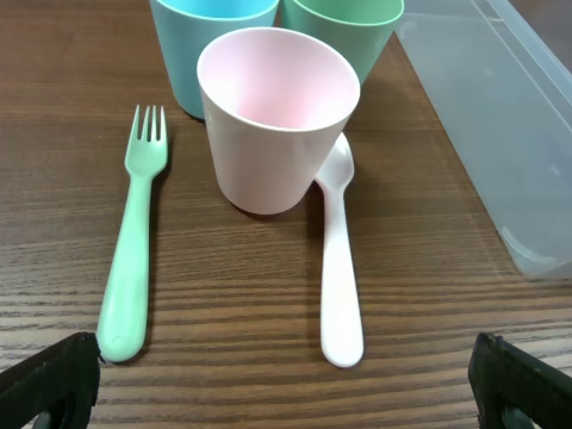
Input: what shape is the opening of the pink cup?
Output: the opening of the pink cup is round.
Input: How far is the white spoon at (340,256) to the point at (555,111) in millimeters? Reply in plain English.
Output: The Euclidean distance from the white spoon at (340,256) to the point at (555,111) measures 137 mm.
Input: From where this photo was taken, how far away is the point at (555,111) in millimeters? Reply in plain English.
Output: The point at (555,111) appears at a camera distance of 201 mm.
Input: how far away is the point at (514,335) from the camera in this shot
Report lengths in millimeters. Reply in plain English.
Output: The point at (514,335) has a depth from the camera of 216 mm.
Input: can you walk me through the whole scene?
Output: a pink cup stands on a dark wood-grain surface, with a blue cup and a green cup behind it. a mint green fork lies to the left, and a white spoon sits partly hidden behind the pink cup. there's a clear plastic container on the right, and dark gripper fingers poke in at the bottom corners.
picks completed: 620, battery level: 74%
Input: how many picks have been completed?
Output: 620 picks
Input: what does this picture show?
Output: it shows three pastel cups, a green fork, a white spoon and a clear plastic container on a wooden-looking surface, seen from a gripper's camera.
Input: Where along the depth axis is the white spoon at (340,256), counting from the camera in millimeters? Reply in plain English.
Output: The camera is separated from the white spoon at (340,256) by 221 mm.
